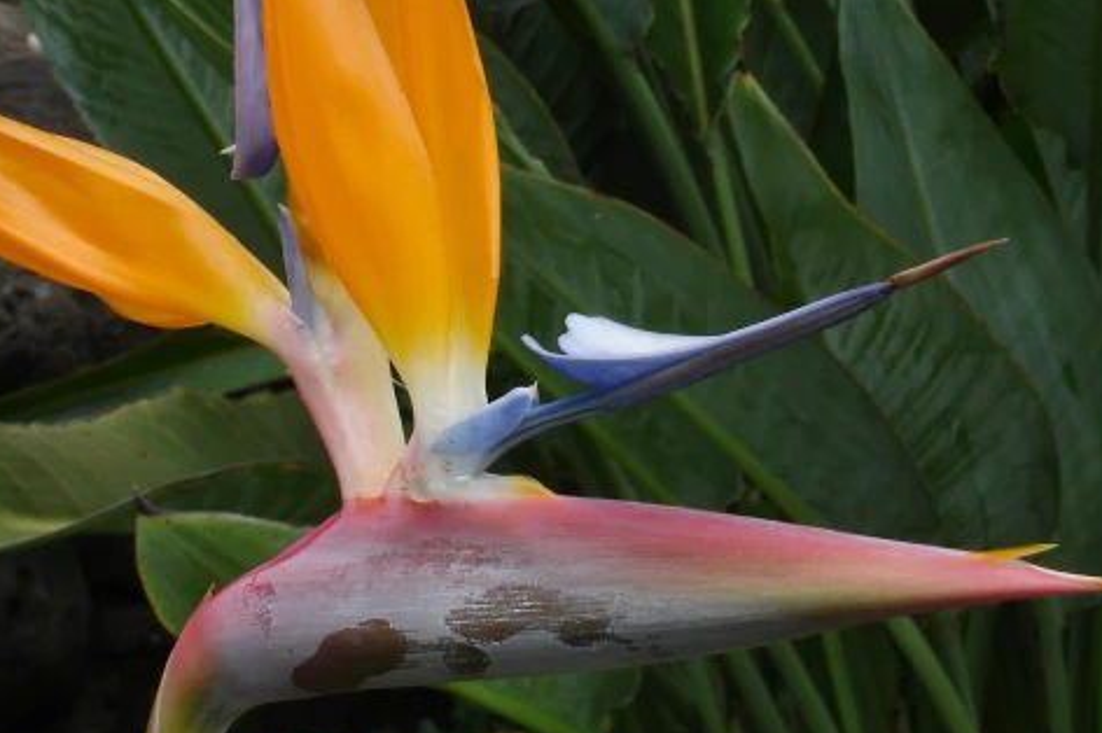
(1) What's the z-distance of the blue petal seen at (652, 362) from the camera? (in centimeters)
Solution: about 36.5 centimeters
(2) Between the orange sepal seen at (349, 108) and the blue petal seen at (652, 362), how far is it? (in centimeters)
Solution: about 5.9 centimeters
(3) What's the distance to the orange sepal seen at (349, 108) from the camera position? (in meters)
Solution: about 0.373 meters
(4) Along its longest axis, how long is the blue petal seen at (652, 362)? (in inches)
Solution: about 3.4 inches
